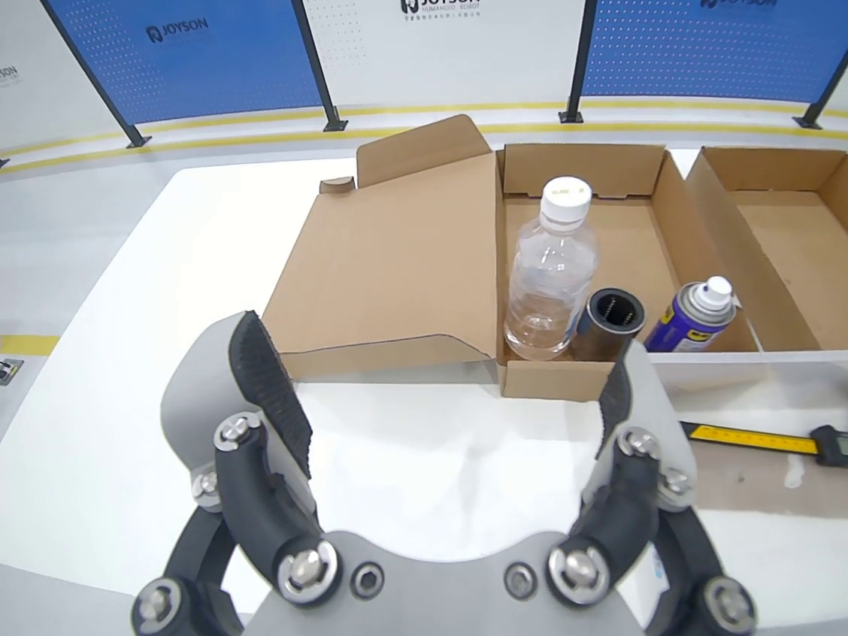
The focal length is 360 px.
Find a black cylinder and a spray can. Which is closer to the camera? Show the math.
Black cylinder: at (619, 306), depth ≈ 32.5 cm
Spray can: at (700, 311), depth ≈ 27.3 cm
Depths: 27.3 < 32.5
Closer to the camera: spray can
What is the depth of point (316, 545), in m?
0.062
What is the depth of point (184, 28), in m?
1.853
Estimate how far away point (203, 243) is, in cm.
49.7
